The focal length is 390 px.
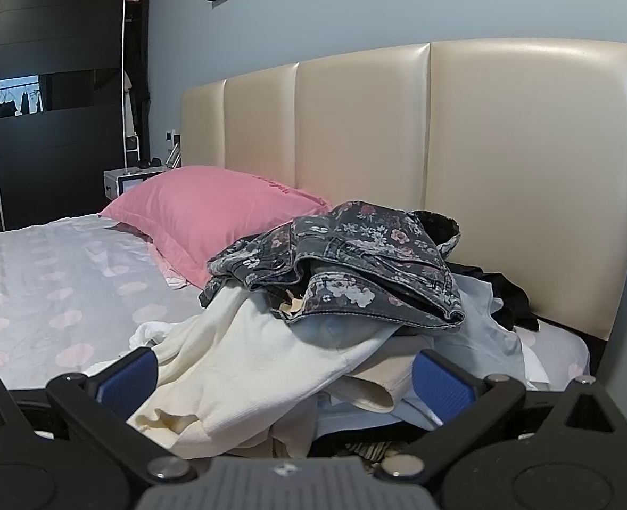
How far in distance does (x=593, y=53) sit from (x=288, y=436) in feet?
2.533

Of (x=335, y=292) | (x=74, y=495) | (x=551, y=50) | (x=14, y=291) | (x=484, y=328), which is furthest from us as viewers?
(x=14, y=291)

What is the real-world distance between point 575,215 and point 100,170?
2.625 metres

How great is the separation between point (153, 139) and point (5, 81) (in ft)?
3.718

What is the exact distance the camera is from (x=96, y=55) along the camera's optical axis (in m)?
2.164

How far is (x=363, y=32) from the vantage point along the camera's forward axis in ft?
3.415

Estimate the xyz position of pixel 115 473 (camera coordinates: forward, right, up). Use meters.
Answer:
(0.051, -0.031, -0.035)

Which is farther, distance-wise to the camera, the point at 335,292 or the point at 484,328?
the point at 484,328

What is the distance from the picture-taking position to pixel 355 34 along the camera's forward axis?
1062 millimetres

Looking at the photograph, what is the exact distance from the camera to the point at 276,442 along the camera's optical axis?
1.271 ft

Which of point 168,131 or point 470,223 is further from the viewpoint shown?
point 168,131

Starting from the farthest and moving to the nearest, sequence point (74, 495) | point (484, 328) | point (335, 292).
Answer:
point (484, 328), point (335, 292), point (74, 495)

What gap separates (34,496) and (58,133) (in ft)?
8.962

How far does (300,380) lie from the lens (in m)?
0.334

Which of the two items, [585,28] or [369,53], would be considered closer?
[585,28]

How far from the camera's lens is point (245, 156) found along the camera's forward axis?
142.7 cm

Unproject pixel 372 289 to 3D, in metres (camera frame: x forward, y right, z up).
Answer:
(0.353, 0.053, -0.031)

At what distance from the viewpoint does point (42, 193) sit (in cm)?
210.7

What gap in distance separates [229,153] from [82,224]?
2.175 ft

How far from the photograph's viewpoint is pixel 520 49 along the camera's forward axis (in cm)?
61.9

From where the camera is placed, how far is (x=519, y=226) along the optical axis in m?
0.699

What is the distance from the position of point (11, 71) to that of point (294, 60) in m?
1.929

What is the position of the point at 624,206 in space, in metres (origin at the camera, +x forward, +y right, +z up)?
(0.531, 0.536, 0.083)
